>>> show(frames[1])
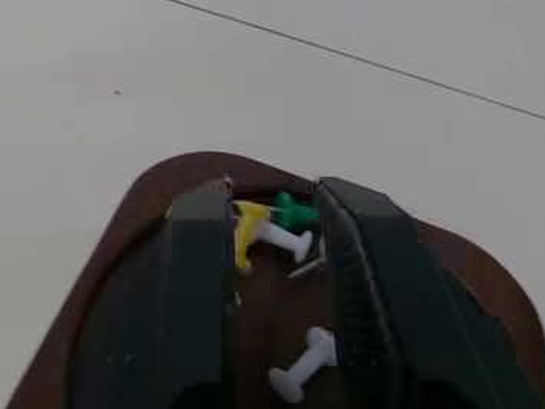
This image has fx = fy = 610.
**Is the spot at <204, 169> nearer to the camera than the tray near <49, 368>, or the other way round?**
the tray near <49, 368>

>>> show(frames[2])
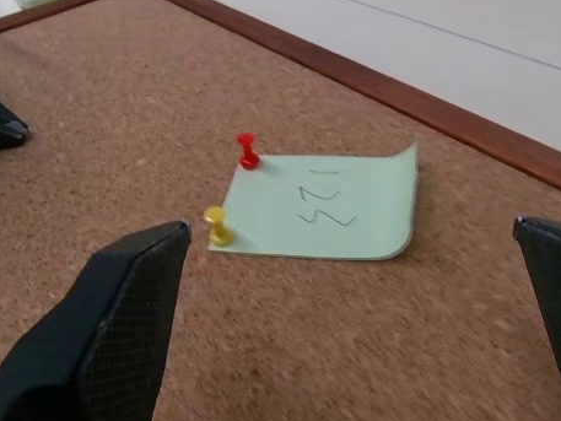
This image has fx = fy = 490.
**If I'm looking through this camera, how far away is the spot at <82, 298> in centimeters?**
7 centimeters

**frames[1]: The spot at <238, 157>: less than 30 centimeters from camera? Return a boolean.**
true

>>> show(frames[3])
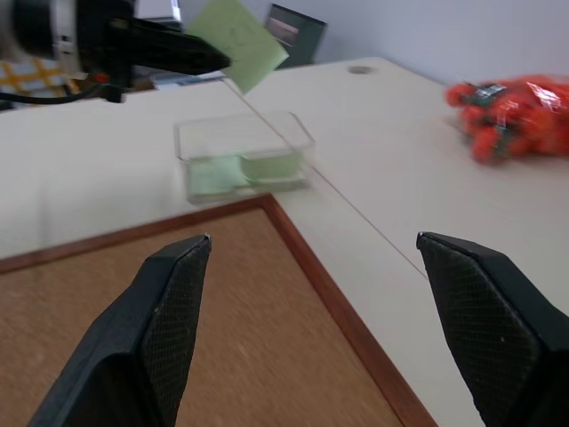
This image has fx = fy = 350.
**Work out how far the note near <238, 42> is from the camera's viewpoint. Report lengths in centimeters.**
27 centimeters

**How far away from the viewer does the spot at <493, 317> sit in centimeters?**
7 centimeters

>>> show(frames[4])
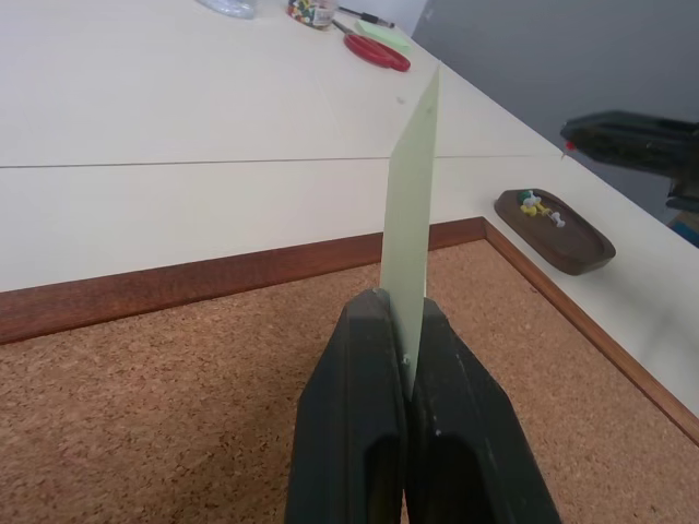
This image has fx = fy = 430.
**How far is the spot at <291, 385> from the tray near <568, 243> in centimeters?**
27 centimeters

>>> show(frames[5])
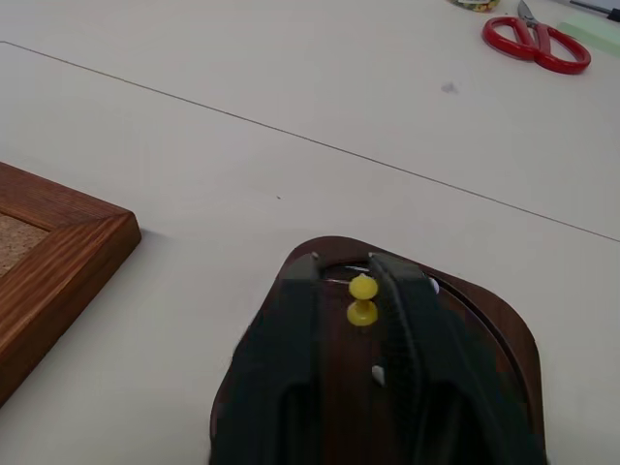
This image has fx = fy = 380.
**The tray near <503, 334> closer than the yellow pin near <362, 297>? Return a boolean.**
false

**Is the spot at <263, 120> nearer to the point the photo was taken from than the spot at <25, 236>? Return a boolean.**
false

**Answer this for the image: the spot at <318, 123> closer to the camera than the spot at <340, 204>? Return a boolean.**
false

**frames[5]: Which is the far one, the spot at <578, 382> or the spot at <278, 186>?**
the spot at <278, 186>

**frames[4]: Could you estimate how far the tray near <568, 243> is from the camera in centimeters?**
33 centimeters

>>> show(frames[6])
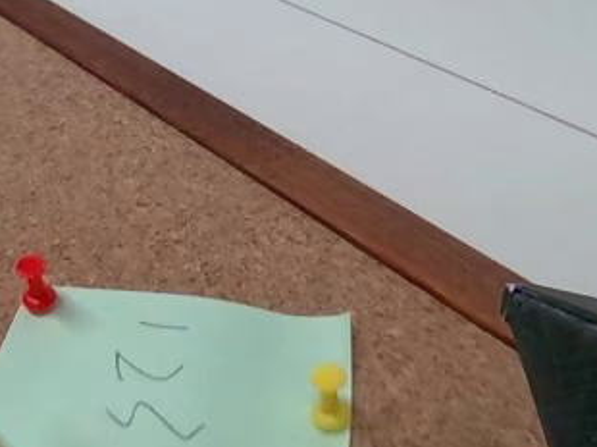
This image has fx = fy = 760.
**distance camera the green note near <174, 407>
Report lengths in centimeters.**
15 centimeters

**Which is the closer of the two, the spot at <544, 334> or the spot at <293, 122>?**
the spot at <544, 334>

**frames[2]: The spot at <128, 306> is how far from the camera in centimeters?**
7 centimeters

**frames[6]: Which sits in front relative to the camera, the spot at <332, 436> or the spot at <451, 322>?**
the spot at <332, 436>

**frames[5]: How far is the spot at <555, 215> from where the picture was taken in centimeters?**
20 centimeters

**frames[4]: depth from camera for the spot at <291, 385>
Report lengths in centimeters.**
14 centimeters

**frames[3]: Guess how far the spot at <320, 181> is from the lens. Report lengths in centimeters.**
42 centimeters

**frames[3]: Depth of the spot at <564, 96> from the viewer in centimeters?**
40 centimeters

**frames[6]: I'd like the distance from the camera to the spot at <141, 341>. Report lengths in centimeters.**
16 centimeters

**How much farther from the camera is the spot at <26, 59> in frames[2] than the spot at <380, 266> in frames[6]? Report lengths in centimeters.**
9 centimeters

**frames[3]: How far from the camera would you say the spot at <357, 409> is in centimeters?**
21 centimeters

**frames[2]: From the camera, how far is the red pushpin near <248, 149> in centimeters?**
18 centimeters

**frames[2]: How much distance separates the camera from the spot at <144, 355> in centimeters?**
8 centimeters

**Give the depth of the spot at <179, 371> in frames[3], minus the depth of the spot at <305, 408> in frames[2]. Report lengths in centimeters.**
-5 centimeters

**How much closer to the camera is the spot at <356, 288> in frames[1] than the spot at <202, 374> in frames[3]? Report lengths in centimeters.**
14 centimeters

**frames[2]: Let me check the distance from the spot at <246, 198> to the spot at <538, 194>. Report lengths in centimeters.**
10 centimeters

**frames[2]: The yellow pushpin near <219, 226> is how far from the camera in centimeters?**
16 centimeters

